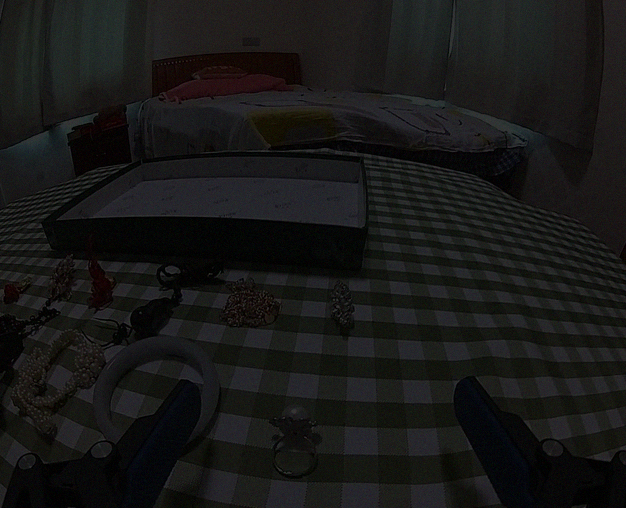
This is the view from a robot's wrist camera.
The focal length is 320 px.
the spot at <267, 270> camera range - 9 in
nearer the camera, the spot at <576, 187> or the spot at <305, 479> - The spot at <305, 479>
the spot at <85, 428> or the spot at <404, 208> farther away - The spot at <404, 208>
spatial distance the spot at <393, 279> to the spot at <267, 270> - 4 in
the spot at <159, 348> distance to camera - 6 in
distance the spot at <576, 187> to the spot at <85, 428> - 72 in
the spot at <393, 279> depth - 9 in
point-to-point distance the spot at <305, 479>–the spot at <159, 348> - 4 in
